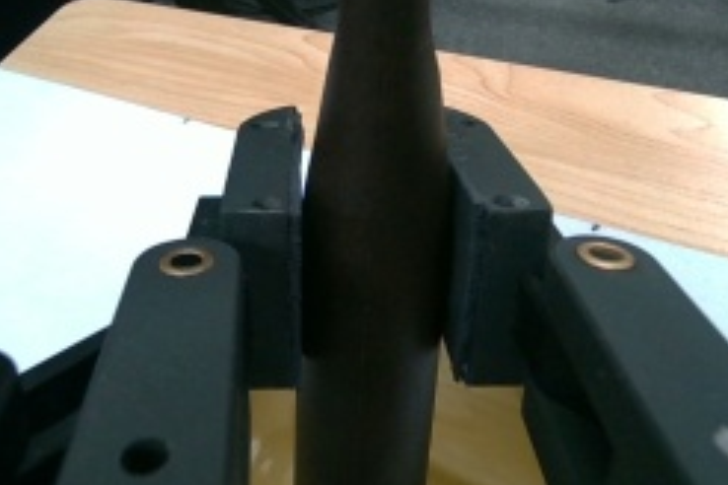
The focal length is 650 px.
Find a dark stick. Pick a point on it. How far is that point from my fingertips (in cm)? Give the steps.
Where the fingertips would meet: at (363, 214), depth ≈ 11.2 cm
Dark stick: at (377, 187), depth ≈ 8.2 cm
Forward = object depth − fingertip depth = 8.2 − 11.2 = -3.0 cm
Right of the fingertips ≈ -0.1 cm
Down from the fingertips ≈ -0.5 cm
Distance = √(forward² + right² + down²) = √((-3.0)² + (-0.1)² + (-0.5)²) = 3.0 cm
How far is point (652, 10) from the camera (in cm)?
132.9
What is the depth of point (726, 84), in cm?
116.1
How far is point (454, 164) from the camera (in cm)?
8.9
